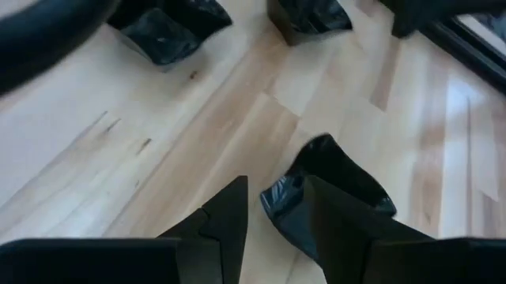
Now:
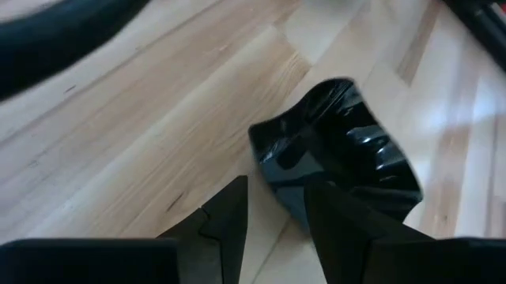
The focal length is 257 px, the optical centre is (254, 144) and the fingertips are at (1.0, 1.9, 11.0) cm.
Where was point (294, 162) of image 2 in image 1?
[297, 202]
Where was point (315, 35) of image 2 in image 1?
[298, 91]
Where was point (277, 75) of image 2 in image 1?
[274, 134]
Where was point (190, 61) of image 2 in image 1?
[210, 140]
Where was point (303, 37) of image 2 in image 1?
[289, 96]
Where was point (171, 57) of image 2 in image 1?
[198, 140]
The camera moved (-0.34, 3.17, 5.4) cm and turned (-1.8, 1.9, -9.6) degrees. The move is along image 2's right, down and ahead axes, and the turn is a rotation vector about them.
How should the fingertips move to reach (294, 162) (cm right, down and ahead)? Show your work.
Same point in image 1: (297, 202)
Lens distortion: small
Without the rotation = (297, 202) rotated by (1.8, -1.9, 9.6) degrees = (279, 199)
Shift in y = 199 - 162 = 37 px
Pixels from centre = 199 - 144 = 55 px
Depth = (focal length × move down - pixels from centre × move ahead) / shift = (257 × 3.17 - 55 × 5.4) / 37 = (814.69 - 297) / 37 = 517.69 / 37 = 14.0 cm
Right of the camera = (x - centre x) × depth / focal length = (294 - 254) × 14.0 / 257 = 2.2 cm
Down from the camera = (y - centre y) × depth / focal length = (162 - 144) × 14.0 / 257 = 1.0 cm
From the fingertips = (right, down, depth) - fingertips = (2.2, 1.0, 14.0) - (1.0, 1.9, 11.0) = (1.2, -0.9, 3.0) cm
Between the fingers? no
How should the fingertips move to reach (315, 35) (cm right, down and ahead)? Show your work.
Same point in image 1: (298, 91)
Lens distortion: small
Without the rotation = (298, 91) rotated by (1.8, -1.9, 9.6) degrees = (298, 90)
Shift in y = 90 - 35 = 55 px
Pixels from centre = 90 - 144 = -54 px
Depth = (focal length × move down - pixels from centre × move ahead) / shift = (257 × 3.17 - (-54) × 5.4) / 55 = (814.69 - (-291.6)) / 55 = 1106.29 / 55 = 20.1 cm
Right of the camera = (x - centre x) × depth / focal length = (315 - 254) × 20.1 / 257 = 4.8 cm
Down from the camera = (y - centre y) × depth / focal length = (35 - 144) × 20.1 / 257 = -8.5 cm
From the fingertips = (right, down, depth) - fingertips = (4.8, -8.5, 20.1) - (1.0, 1.9, 11.0) = (3.8, -10.4, 9.1) cm
Between the fingers? no
